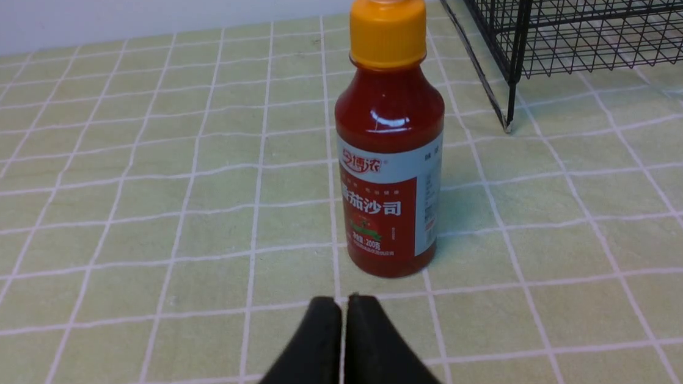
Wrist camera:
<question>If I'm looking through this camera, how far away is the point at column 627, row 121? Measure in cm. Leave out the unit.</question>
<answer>38.0</answer>
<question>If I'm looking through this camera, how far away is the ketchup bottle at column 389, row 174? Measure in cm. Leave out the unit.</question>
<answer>24.6</answer>
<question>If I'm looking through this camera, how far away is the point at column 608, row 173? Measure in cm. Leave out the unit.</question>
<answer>34.3</answer>
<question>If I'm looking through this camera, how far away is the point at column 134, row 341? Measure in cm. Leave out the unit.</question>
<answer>27.9</answer>
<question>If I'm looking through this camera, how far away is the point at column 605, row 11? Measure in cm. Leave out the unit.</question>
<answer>48.9</answer>
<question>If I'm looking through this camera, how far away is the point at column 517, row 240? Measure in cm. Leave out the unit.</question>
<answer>30.8</answer>
